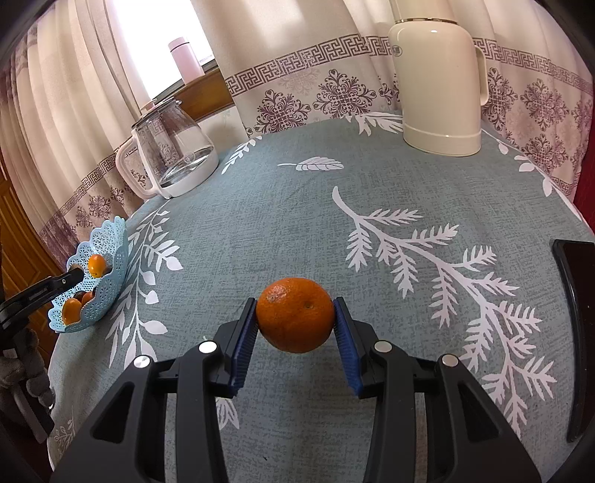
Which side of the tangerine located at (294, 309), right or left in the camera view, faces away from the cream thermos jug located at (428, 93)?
left
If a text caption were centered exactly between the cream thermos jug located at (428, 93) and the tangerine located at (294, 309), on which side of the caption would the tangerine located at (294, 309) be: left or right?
left
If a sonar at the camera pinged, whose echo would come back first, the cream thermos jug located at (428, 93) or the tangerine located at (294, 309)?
the tangerine
